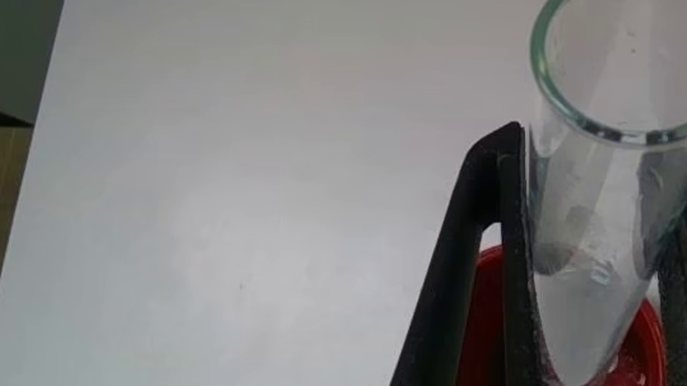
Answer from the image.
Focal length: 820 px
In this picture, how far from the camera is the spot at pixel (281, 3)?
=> Its depth is about 16.6 inches.
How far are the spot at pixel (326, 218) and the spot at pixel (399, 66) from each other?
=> Around 3.1 inches.
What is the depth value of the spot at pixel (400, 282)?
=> Roughly 14.4 inches from the viewpoint.
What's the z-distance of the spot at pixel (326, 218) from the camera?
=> The depth is 15.2 inches.
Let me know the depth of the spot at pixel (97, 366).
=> 16.1 inches from the camera.
